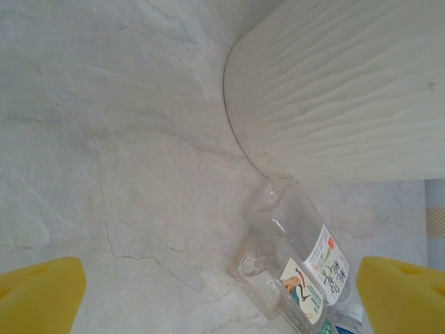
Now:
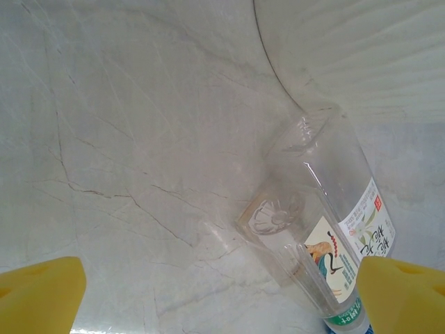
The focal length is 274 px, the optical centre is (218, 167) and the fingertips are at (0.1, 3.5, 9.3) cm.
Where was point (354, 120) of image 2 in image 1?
[304, 184]
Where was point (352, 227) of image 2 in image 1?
[314, 263]
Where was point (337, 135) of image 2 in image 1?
[294, 196]
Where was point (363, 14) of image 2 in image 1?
[297, 125]
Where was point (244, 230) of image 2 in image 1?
[235, 274]
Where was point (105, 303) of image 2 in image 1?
out of view
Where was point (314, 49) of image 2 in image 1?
[270, 142]
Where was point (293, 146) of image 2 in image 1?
[264, 207]
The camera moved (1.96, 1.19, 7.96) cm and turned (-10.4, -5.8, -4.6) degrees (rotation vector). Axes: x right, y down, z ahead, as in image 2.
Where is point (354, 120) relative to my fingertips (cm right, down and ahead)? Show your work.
Match in image 1: (304, 184)
Lens distortion: small
With the camera's turn undone = (304, 184) rotated by (10.4, 5.8, 4.6) degrees = (336, 142)
Shift in y = 142 - 120 = 22 px
Pixels from centre = 142 - 167 = -25 px
Depth = (focal length · move down - pixels from centre · move ahead) / shift = (274 · 1.19 - (-25) · 7.96) / 22 = (326.06 - (-199)) / 22 = 525.06 / 22 = 23.9 cm
Right of the camera = (x - centre x) · depth / focal length = (354 - 218) · 23.9 / 274 = 11.9 cm
Down from the camera = (y - centre y) · depth / focal length = (120 - 167) · 23.9 / 274 = -4.1 cm
From the fingertips = (right, down, depth) - fingertips = (11.9, -4.1, 23.9) - (0.1, 3.5, 9.3) = (11.8, -7.6, 14.6) cm
Between the fingers? no
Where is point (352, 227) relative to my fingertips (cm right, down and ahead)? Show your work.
Match in image 1: (314, 263)
Lens distortion: small
With the camera's turn undone = (314, 263) rotated by (10.4, 5.8, 4.6) degrees = (335, 221)
Shift in x = 335 - 352 = -17 px
Pixels from centre = 335 - 218 = 117 px
Depth = (focal length · move right - pixels from centre · move ahead) / shift = (274 · 1.96 - 117 · 7.96) / (-17) = (537.04 - 931.32) / (-17) = -394.28 / (-17) = 23.2 cm
Right of the camera = (x - centre x) · depth / focal length = (352 - 218) · 23.2 / 274 = 11.3 cm
Down from the camera = (y - centre y) · depth / focal length = (227 - 167) · 23.2 / 274 = 5.1 cm
From the fingertips = (right, down, depth) - fingertips = (11.3, 5.1, 23.2) - (0.1, 3.5, 9.3) = (11.2, 1.6, 13.9) cm
Between the fingers? no
